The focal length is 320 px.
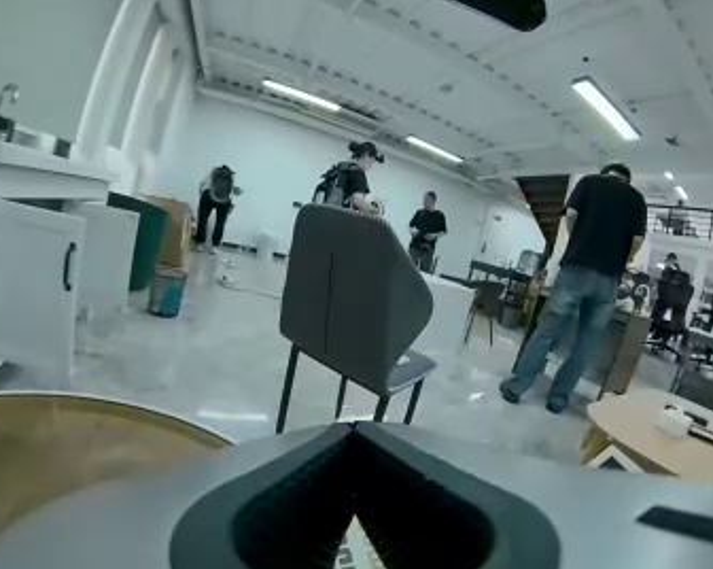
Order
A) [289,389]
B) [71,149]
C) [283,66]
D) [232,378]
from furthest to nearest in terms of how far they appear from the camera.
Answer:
[283,66]
[71,149]
[232,378]
[289,389]

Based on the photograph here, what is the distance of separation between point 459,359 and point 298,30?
3919 millimetres

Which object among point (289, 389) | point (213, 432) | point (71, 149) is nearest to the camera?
point (213, 432)

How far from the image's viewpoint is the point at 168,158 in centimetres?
408.2

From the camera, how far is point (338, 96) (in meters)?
4.326

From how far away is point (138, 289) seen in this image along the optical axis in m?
2.068

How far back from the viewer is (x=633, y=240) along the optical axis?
1.555 metres

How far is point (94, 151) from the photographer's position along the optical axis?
6.274 feet

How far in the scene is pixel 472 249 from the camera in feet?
16.406

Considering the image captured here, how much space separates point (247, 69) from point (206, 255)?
2.826 meters

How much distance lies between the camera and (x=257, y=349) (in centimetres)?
180.9

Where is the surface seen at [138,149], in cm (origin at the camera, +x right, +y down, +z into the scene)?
(-233.0, -142.6, 285.0)

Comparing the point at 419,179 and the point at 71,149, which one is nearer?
the point at 71,149

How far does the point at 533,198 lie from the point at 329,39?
3.881 meters

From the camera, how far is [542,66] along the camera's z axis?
8.465 feet

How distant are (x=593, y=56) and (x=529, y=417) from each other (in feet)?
10.111

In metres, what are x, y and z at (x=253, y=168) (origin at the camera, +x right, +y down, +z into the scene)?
(-1.578, -1.771, 4.580)

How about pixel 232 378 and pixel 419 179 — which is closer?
pixel 232 378

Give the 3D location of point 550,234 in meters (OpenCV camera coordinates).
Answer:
(3.171, -0.787, 4.735)

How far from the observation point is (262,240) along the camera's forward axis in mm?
4862

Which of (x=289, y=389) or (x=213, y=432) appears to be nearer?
(x=213, y=432)

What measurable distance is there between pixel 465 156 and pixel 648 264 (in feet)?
11.701

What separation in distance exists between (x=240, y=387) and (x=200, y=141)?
438.8 cm
